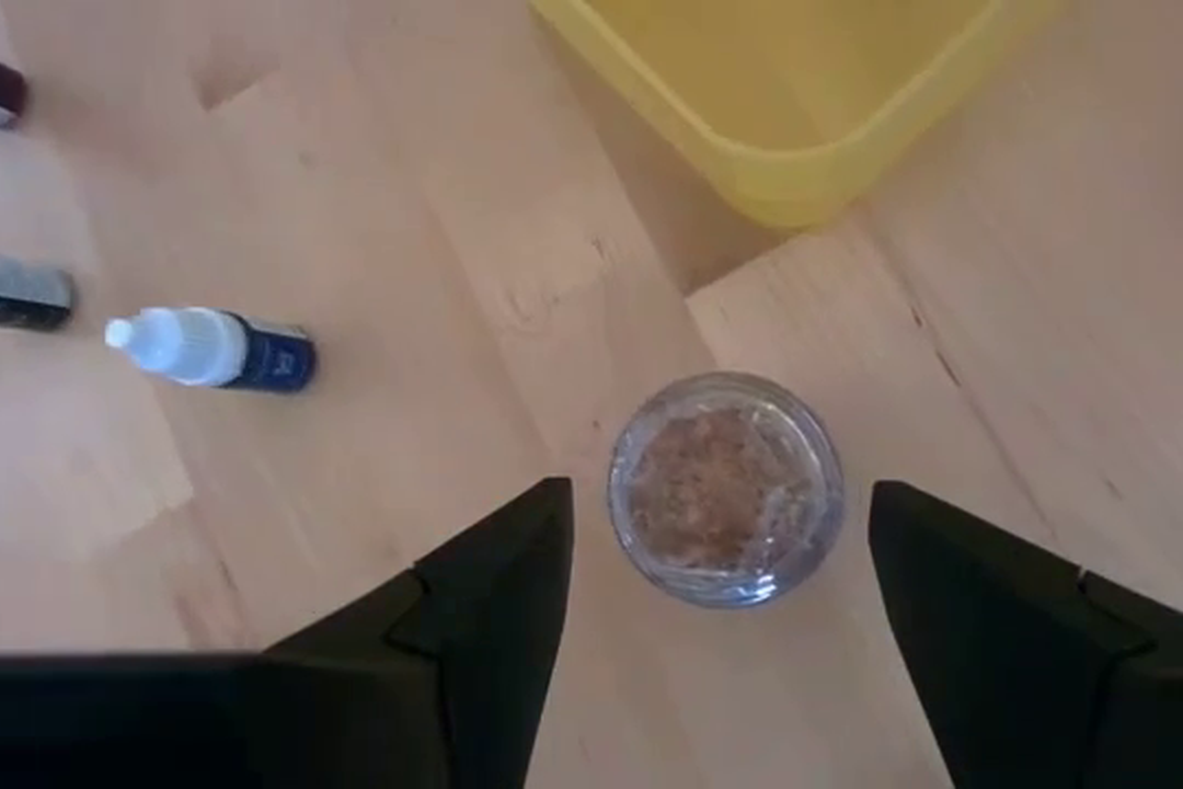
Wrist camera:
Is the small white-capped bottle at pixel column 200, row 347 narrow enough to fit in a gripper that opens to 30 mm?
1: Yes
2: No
1
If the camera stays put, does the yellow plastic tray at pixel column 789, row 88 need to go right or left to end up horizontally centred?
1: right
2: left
2
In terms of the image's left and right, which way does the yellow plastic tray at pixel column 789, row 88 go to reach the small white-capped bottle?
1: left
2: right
1
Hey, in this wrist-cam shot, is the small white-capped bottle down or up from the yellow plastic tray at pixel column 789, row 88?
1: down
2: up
1
